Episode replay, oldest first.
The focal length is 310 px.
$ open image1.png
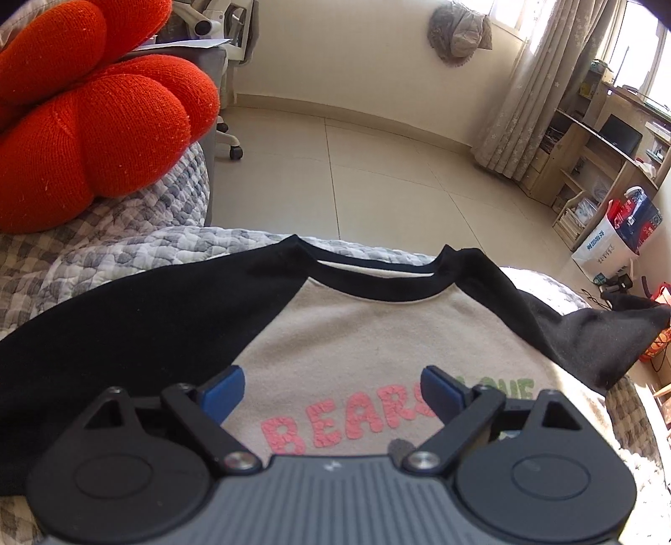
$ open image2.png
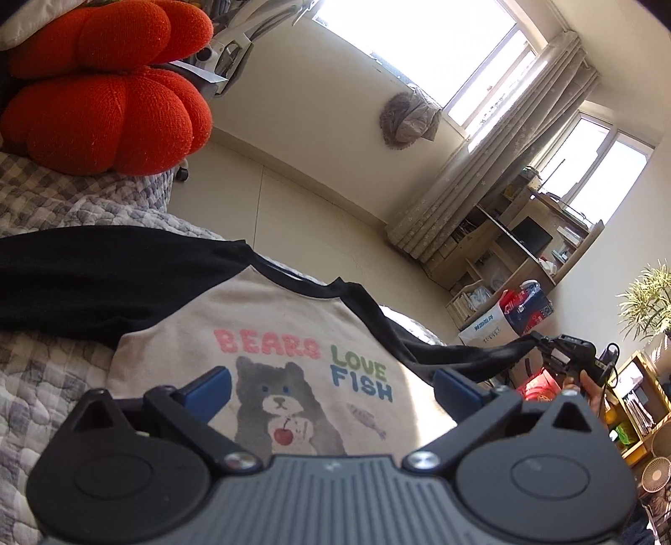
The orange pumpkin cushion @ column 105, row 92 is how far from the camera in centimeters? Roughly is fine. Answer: 24 centimeters
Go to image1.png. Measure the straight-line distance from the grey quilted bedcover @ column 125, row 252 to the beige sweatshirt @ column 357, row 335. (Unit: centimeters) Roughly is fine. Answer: 19 centimeters
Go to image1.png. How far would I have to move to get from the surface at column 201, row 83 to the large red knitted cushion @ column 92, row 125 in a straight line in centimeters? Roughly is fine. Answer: 15 centimeters
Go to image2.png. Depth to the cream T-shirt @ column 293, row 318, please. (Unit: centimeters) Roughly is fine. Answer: 33 centimeters
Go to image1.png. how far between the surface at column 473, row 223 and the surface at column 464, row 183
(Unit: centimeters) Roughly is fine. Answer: 46 centimeters
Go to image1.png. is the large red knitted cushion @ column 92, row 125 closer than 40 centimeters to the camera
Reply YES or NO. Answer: YES
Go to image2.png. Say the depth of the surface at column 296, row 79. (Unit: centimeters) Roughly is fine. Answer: 172 centimeters
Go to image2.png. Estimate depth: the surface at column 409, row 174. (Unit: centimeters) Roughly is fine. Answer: 226 centimeters
